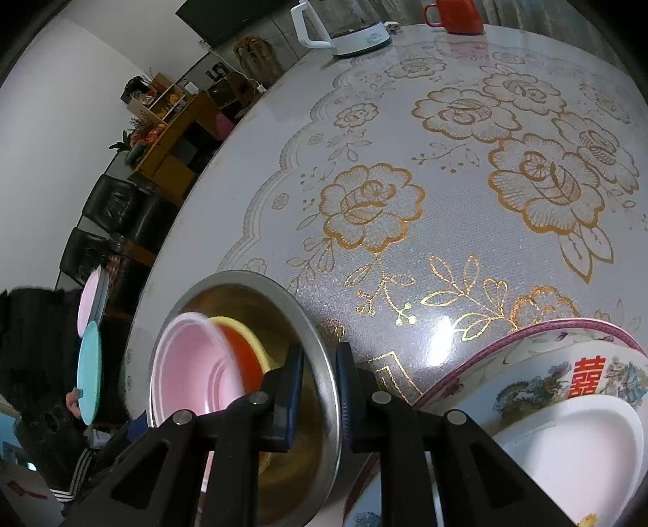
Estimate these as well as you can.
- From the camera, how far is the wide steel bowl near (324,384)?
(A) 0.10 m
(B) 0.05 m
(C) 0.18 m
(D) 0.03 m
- (A)
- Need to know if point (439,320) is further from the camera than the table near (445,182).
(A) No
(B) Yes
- (A)
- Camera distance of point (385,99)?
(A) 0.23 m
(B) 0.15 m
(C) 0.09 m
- (A)
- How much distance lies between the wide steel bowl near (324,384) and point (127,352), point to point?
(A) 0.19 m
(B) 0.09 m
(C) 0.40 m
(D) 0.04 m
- (C)
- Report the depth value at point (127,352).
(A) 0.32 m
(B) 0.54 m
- (A)
